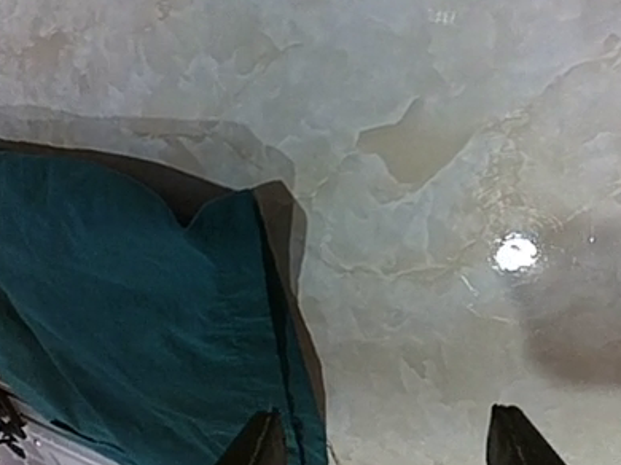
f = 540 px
The straight-line distance between the gripper tips and the blue garment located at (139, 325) is 17.8 centimetres.
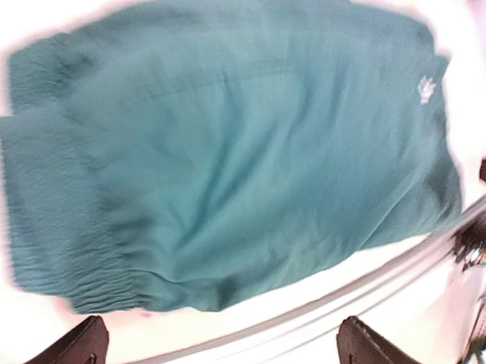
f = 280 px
The straight-line distance between the gripper tips and the white logo is 41.2 centimetres.
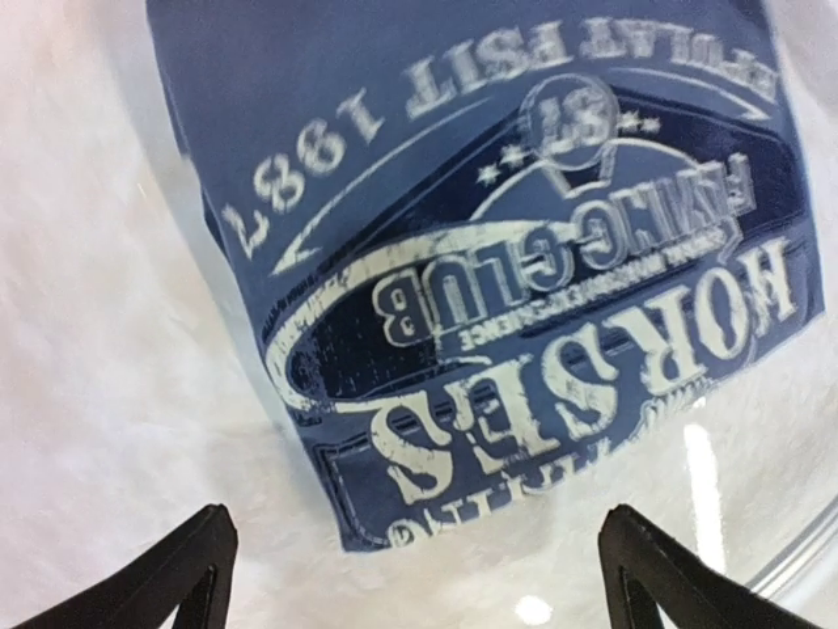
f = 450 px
The straight-line distance between the gripper tips and the navy T-shirt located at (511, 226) is 10.5 centimetres.
